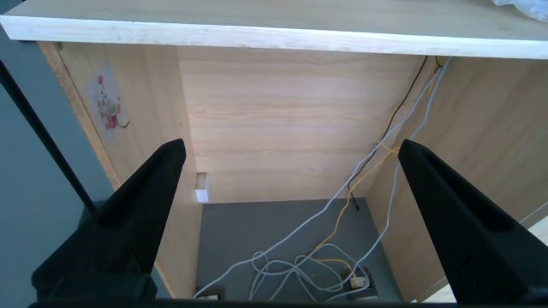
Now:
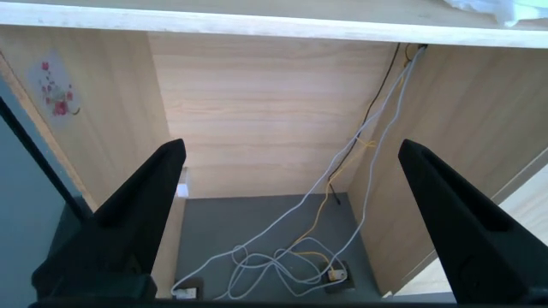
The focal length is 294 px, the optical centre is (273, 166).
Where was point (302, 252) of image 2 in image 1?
[323, 259]
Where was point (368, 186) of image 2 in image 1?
[391, 192]
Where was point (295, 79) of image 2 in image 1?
[322, 85]
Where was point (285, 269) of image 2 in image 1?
[307, 277]
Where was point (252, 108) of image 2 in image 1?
[276, 113]
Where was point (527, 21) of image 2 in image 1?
out of view
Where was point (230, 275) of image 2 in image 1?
[252, 282]
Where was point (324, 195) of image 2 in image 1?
[345, 201]
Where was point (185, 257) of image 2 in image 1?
[205, 263]
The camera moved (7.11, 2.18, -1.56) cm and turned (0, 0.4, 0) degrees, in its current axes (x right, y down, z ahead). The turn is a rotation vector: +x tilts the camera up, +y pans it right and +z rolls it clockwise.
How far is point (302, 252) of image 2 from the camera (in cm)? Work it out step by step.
Match in image 1: (323, 259)
Lens distortion: small
Corrected for the turn = (323, 259) rotated by (0, -0.4, 0) degrees = (321, 259)
Shift in x = 321 - 302 = 19 px
Pixels from centre = 321 - 273 = 48 px
Depth = (focal length * move right - pixels from centre * move ahead) / shift = (294 * 7.11 - 48 * (-1.56)) / 19 = (2090.34 - (-74.88)) / 19 = 2165.22 / 19 = 114.0 cm
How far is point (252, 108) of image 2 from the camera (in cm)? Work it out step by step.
Match in image 1: (276, 113)
Lens distortion: small
Corrected for the turn = (276, 113) rotated by (0, -0.4, 0) degrees = (274, 113)
Shift in x = 274 - 252 = 22 px
Pixels from centre = 274 - 273 = 1 px
Depth = (focal length * move right - pixels from centre * move ahead) / shift = (294 * 7.11 - 1 * (-1.56)) / 22 = (2090.34 - (-1.56)) / 22 = 2091.9 / 22 = 95.1 cm
